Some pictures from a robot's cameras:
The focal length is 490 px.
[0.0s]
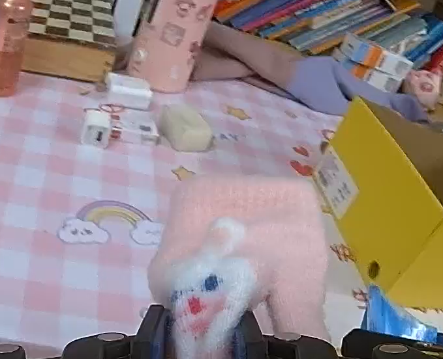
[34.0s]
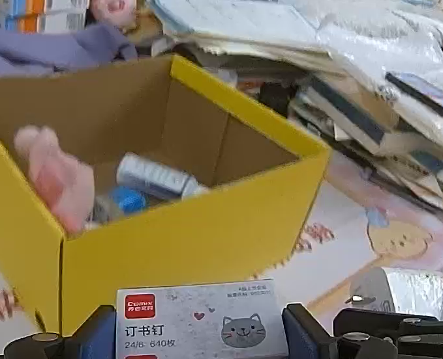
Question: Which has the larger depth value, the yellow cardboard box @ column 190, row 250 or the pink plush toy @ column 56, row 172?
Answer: The yellow cardboard box is deeper.

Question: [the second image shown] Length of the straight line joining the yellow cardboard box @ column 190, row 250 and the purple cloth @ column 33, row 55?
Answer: Straight line: 19.2 inches.

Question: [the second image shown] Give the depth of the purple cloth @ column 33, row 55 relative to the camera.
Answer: It's about 26.3 inches away.

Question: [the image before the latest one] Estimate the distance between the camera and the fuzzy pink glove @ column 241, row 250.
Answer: That's 5.8 inches.

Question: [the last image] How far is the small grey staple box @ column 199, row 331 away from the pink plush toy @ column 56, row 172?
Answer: Roughly 6.9 inches.

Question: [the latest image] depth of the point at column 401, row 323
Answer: Approximately 6.9 inches.

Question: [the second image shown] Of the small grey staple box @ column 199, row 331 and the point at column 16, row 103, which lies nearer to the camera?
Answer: Closer: the small grey staple box @ column 199, row 331

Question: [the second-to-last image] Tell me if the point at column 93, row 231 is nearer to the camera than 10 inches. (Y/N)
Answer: N

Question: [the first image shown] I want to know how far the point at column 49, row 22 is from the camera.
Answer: It's roughly 23.1 inches from the lens.

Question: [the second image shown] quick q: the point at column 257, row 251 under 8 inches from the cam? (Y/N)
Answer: N

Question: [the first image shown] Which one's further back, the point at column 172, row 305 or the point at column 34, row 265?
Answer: Probably the point at column 34, row 265.

